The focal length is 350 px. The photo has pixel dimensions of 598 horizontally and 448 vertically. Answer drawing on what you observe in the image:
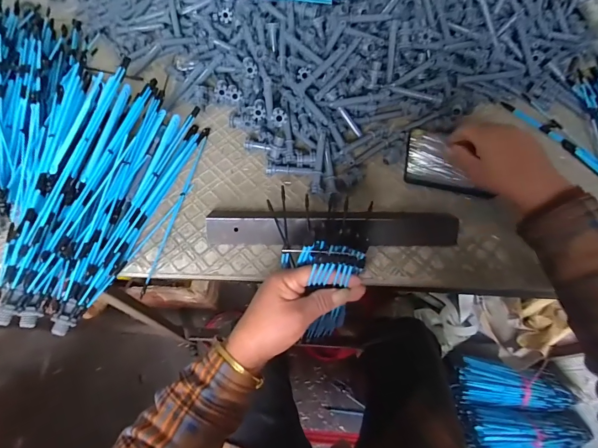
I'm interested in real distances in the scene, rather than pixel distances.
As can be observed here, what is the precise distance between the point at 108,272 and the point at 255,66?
350 millimetres

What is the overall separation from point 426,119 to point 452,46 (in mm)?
122

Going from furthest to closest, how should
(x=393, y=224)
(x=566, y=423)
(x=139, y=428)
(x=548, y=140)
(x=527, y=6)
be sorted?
(x=566, y=423)
(x=527, y=6)
(x=548, y=140)
(x=393, y=224)
(x=139, y=428)

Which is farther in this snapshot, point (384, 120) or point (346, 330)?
point (346, 330)

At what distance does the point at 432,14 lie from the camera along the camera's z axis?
0.555 m

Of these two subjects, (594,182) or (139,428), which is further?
(594,182)

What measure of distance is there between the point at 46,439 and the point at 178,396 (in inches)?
39.55

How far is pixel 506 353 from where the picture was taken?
2.846ft

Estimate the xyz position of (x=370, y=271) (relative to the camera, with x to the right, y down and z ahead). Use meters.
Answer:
(0.088, 0.058, 0.429)

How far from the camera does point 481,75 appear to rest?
0.570 metres

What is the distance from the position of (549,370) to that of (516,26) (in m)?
0.843

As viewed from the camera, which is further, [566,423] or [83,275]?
[566,423]

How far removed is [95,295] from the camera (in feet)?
1.287

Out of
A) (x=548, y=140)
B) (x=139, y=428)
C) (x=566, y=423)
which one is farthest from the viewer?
(x=566, y=423)

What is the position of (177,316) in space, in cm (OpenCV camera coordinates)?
(-39.6, 30.2, 113.4)

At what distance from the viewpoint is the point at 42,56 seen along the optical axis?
0.509m

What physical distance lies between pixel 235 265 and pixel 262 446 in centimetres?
27.2

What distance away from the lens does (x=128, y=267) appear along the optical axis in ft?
1.401

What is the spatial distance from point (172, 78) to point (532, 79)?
1.907ft

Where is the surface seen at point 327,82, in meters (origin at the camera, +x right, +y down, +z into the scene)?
(0.041, -0.206, 0.506)

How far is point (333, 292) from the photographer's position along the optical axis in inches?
13.20

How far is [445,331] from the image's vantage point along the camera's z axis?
0.926 m

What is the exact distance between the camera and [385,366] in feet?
1.964
